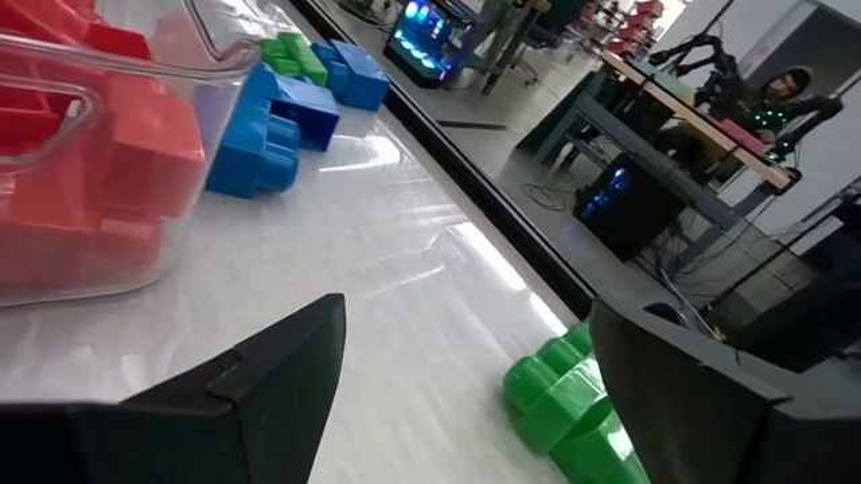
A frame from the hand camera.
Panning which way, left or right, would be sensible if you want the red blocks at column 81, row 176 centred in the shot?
left
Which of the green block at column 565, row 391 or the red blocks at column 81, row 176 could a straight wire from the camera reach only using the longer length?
the green block
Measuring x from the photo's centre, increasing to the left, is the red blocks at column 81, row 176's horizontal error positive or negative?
positive
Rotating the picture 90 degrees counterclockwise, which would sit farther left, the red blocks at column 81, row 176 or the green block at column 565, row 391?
the red blocks
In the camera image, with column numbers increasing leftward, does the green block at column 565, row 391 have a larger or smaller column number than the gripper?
smaller
